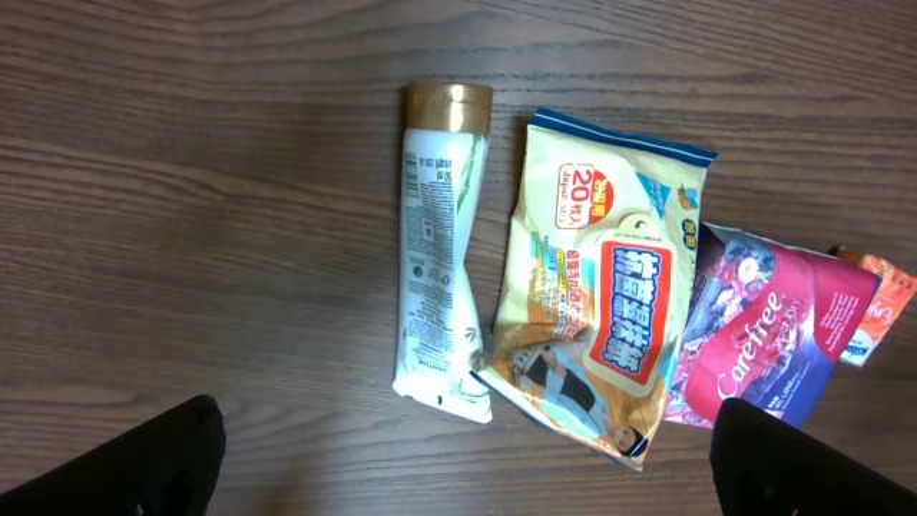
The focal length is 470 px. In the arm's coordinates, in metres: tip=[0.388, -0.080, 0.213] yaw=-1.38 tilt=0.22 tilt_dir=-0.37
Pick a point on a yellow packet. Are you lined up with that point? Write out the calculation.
Yellow packet: pixel (603, 230)
Spot straight below the gripper: (421, 234)
Offset right in the image ~ 0.108 m
Offset up in the image ~ 0.001 m
Image right, in the arm's axes = (cos(yaw), sin(yaw)) = (cos(-1.38), sin(-1.38)) = (0.190, -0.982)
Image up, in the arm's axes = (-sin(yaw), cos(yaw)) = (0.982, 0.190)
Move = offset right * image right + offset up * image up = 0.108 * (0.190, -0.982) + 0.001 * (0.982, 0.190) = (0.022, -0.106) m
Goal = tip + move = (0.388, -0.080) + (0.022, -0.106) = (0.410, -0.186) m
Length of the move = sqrt(0.022**2 + (-0.106)**2) = 0.108 m
Lined up (within 0.02 m)? 0.108 >= 0.02, so no
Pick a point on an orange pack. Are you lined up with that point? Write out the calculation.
Orange pack: pixel (890, 274)
Spot straight below the gripper: (421, 234)
Offset right in the image ~ 0.327 m
Offset up in the image ~ -0.035 m
Image right, in the arm's axes = (cos(yaw), sin(yaw)) = (cos(-1.38), sin(-1.38)) = (0.190, -0.982)
Image up, in the arm's axes = (-sin(yaw), cos(yaw)) = (0.982, 0.190)
Move = offset right * image right + offset up * image up = 0.327 * (0.190, -0.982) + (-0.035) * (0.982, 0.190) = (0.028, -0.328) m
Goal = tip + move = (0.388, -0.080) + (0.028, -0.328) = (0.416, -0.408) m
Length of the move = sqrt(0.028**2 + (-0.328)**2) = 0.329 m
Lined up (within 0.02 m)? 0.329 >= 0.02, so no
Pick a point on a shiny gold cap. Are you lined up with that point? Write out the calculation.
Shiny gold cap: pixel (447, 105)
Spot straight below the gripper: (421, 234)
Offset right in the image ~ 0.014 m
Offset up in the image ~ 0.071 m
Image right, in the arm's axes = (cos(yaw), sin(yaw)) = (cos(-1.38), sin(-1.38)) = (0.190, -0.982)
Image up, in the arm's axes = (-sin(yaw), cos(yaw)) = (0.982, 0.190)
Move = offset right * image right + offset up * image up = 0.014 * (0.190, -0.982) + 0.071 * (0.982, 0.190) = (0.072, 0.000) m
Goal = tip + move = (0.388, -0.080) + (0.072, 0.000) = (0.460, -0.080) m
Length of the move = sqrt(0.072**2 + 0.000**2) = 0.072 m
Lined up (within 0.02 m)? 0.072 >= 0.02, so no
